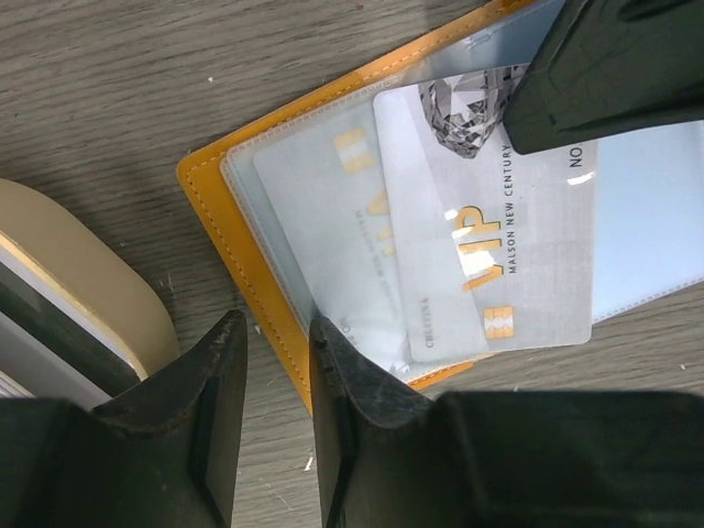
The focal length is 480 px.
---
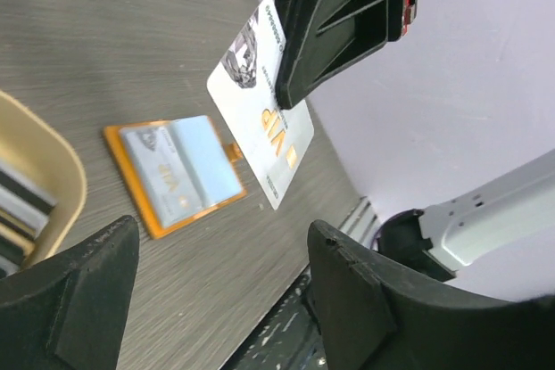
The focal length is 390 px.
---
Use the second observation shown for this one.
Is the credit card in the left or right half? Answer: left
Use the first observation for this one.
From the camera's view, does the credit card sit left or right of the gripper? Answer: right
